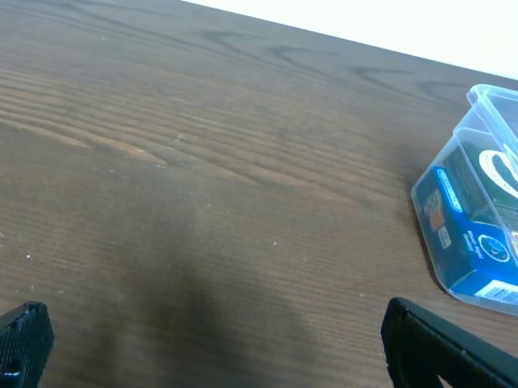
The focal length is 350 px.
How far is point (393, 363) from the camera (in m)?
0.09
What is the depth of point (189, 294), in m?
0.21
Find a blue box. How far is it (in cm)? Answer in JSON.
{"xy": [481, 232], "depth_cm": 23.6}
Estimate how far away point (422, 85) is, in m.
0.46
